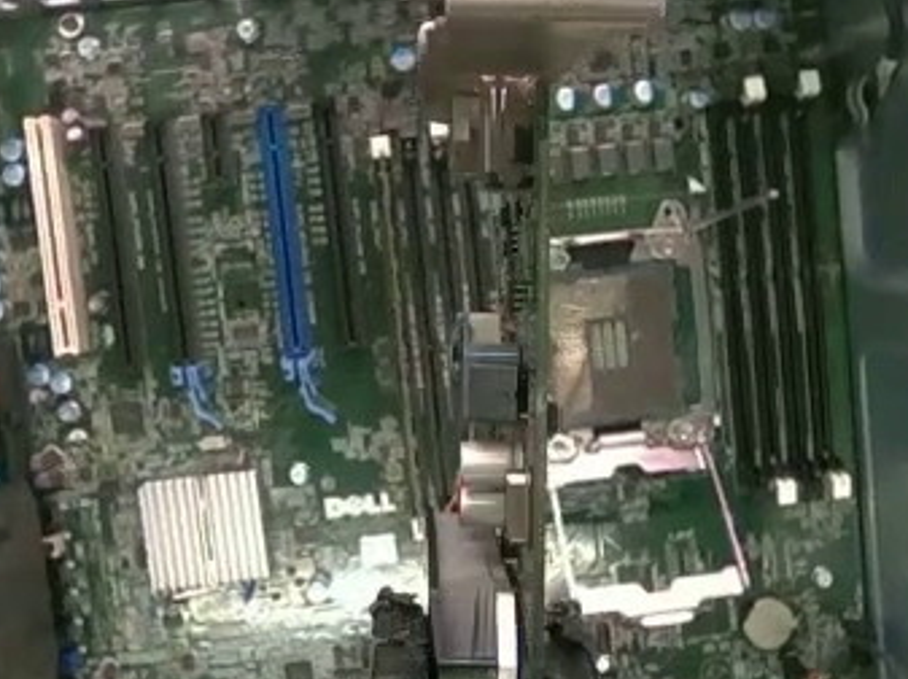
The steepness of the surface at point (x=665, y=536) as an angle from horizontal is 1°.
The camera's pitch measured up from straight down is 6°.
